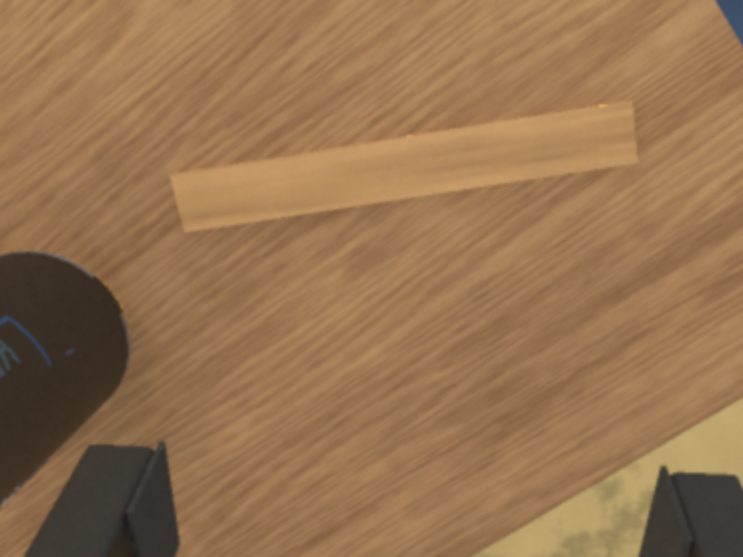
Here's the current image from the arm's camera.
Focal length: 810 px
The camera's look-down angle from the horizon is 73°.
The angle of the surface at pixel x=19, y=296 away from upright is 0°.
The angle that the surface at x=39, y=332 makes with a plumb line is 0°.
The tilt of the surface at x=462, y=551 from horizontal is 1°.
